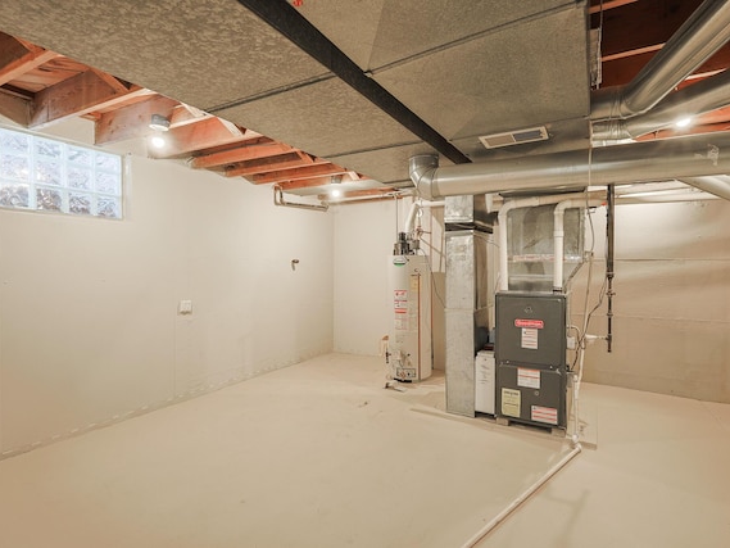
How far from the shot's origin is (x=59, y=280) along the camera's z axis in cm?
280

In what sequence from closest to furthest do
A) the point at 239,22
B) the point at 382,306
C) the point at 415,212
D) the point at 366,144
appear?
the point at 239,22, the point at 366,144, the point at 415,212, the point at 382,306

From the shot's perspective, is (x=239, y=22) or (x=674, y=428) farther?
(x=674, y=428)

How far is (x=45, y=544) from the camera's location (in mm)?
1802

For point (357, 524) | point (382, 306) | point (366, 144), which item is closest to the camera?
point (357, 524)

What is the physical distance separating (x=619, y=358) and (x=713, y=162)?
262cm

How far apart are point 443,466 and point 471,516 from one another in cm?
48

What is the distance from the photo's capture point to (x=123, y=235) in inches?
125

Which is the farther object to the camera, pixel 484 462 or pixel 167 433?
pixel 167 433

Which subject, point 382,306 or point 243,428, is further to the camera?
point 382,306

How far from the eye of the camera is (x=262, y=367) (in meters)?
4.47

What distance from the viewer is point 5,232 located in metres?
2.56

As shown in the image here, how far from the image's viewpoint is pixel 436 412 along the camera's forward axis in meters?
3.24

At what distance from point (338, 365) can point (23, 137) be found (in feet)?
12.1

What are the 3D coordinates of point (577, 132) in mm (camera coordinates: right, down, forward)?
(1198, -791, 1996)

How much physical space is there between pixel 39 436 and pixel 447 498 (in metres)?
2.84

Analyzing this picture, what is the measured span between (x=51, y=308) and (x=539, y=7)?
11.2ft

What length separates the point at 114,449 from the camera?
2.69m

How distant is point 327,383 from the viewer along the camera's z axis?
13.5 ft

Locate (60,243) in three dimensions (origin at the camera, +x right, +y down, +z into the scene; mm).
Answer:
(-2225, -226, 2806)

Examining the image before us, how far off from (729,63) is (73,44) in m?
2.83

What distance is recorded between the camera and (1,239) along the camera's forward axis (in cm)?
254

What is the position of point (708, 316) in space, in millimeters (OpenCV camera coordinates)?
(3273, 402, 3322)
